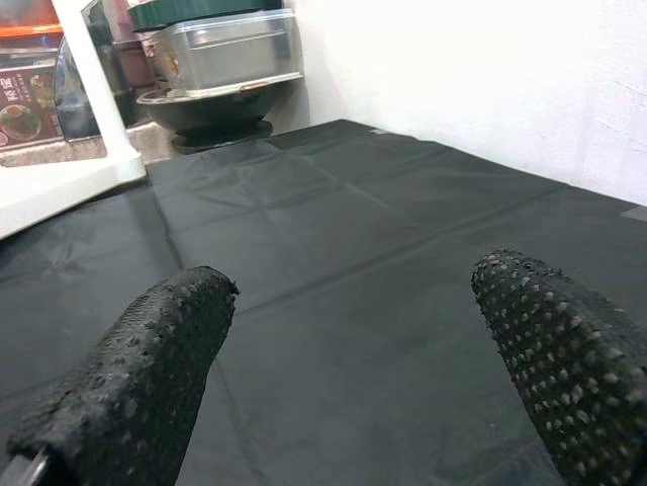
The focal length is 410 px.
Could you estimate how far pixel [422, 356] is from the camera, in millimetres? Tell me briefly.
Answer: Relative to the camera, pixel [422, 356] sits at a depth of 280 mm.
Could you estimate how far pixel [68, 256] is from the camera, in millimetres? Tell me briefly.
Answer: Relative to the camera, pixel [68, 256] sits at a depth of 480 mm.
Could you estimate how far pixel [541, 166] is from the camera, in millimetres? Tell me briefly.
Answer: Relative to the camera, pixel [541, 166] sits at a depth of 563 mm.
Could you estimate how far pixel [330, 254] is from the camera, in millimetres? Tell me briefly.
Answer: Relative to the camera, pixel [330, 254] sits at a depth of 418 mm.
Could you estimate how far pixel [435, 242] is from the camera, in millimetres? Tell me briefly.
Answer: Relative to the camera, pixel [435, 242] sits at a depth of 416 mm.
